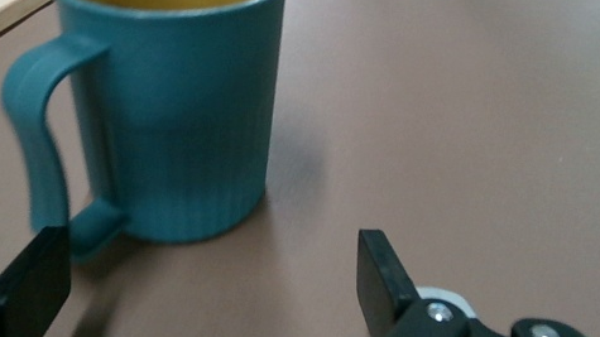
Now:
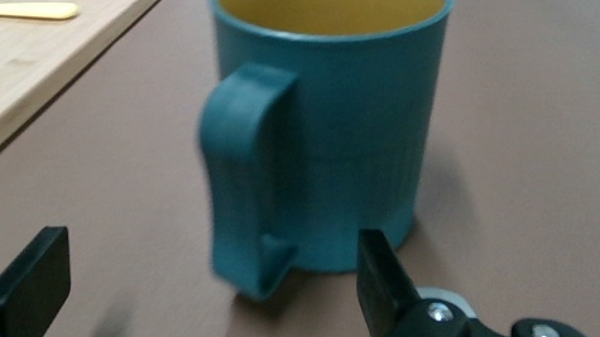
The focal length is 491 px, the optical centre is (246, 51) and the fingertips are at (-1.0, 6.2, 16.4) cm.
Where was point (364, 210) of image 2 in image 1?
[189, 184]
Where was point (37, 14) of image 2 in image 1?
out of view
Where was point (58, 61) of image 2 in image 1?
out of view
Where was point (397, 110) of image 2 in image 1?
[219, 87]
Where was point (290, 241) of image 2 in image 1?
[123, 209]
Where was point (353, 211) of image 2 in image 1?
[178, 184]
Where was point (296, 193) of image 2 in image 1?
[121, 162]
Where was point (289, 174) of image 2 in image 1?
[113, 144]
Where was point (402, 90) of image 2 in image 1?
[220, 68]
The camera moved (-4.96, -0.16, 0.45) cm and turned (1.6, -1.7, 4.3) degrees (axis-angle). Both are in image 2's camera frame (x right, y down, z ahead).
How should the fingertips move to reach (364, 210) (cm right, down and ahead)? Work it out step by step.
Same point in image 1: (189, 184)
Lens distortion: small
Without the rotation = (189, 184) rotated by (-1.6, 1.7, -4.3) degrees = (214, 202)
Parallax in x = 214 - 364 = -150 px
Pixels from centre = 214 - 246 = -32 px
Depth = (focal length × move right - pixels from centre × move ahead) / parallax = (491 × (-4.96) - (-32) × 0.45) / (-150) = (-2435.36 - (-14.4)) / (-150) = -2420.96 / (-150) = 16.1 cm
Right of the camera = (x - centre x) × depth / focal length = (364 - 246) × 16.1 / 491 = 3.9 cm
Down from the camera = (y - centre y) × depth / focal length = (210 - 51) × 16.1 / 491 = 5.2 cm
Offset = (right, down, depth) - fingertips = (3.9, 5.2, 16.1) - (-1.0, 6.2, 16.4) = (4.9, -1.0, -0.3) cm
If I closed now, would that point be between the fingertips? maybe
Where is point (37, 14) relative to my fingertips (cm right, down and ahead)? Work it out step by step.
Same point in image 1: out of view, so can't triangulate
Estimated depth ≈ 36.7 cm
Right of the camera = (x - centre x) × depth / focal length = (37 - 246) × 36.7 / 491 = -15.6 cm
Down from the camera = (y - centre y) × depth / focal length = (14 - 51) × 36.7 / 491 = -2.8 cm
Offset = (right, down, depth) - fingertips = (-15.6, -2.8, 36.7) - (-1.0, 6.2, 16.4) = (-14.6, -9.0, 20.3) cm
If I closed now, would that point be between the fingertips? no
